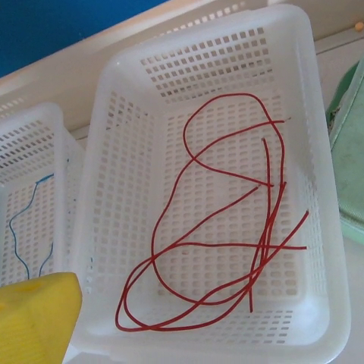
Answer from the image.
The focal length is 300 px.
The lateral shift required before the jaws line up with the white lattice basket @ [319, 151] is 0.081m to the right.
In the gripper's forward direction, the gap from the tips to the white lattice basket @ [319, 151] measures 0.174m.
